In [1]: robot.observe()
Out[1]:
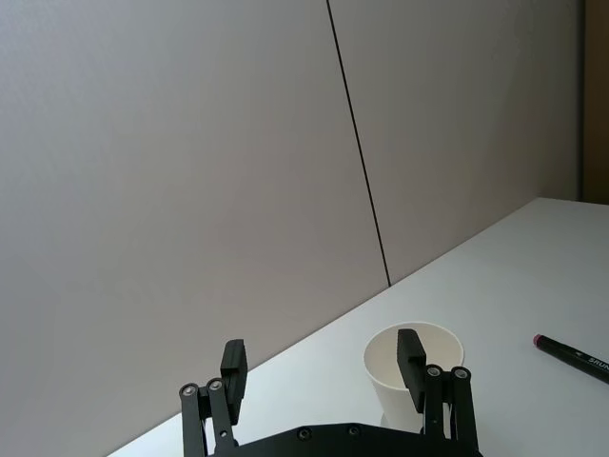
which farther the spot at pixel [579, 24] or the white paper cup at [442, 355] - the spot at pixel [579, 24]
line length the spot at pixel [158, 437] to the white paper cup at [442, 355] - 36cm
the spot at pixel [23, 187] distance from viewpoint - 37cm
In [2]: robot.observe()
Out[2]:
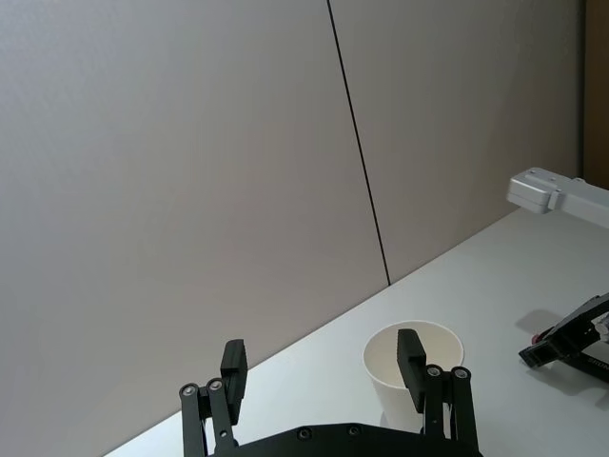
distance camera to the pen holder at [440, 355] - 35cm
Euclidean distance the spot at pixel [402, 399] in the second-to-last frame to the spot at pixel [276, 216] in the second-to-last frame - 29cm
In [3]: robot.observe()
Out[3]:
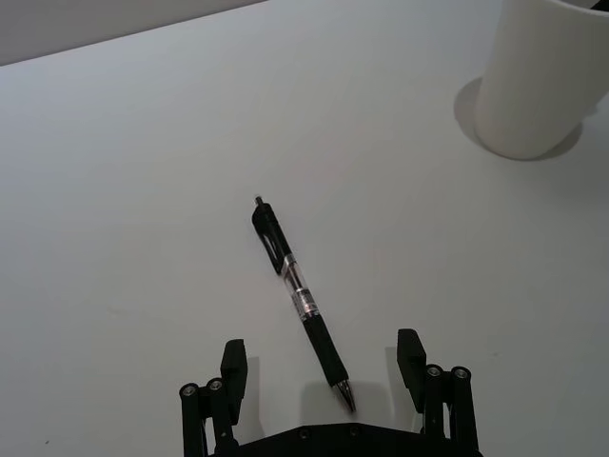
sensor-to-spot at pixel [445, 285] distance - 23cm
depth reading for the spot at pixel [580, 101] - 21cm
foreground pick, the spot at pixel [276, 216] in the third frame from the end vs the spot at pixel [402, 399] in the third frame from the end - the spot at pixel [402, 399] in the third frame from the end
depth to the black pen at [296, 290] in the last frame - 22cm
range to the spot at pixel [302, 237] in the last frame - 25cm
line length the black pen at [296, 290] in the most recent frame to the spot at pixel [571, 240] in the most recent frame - 18cm
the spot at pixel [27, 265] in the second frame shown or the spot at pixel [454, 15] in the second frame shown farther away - the spot at pixel [454, 15] in the second frame shown
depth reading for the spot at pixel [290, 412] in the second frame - 45cm
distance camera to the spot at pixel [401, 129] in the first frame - 60cm
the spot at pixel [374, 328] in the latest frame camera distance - 22cm
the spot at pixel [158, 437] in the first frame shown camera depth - 47cm
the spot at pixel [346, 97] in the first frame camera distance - 54cm
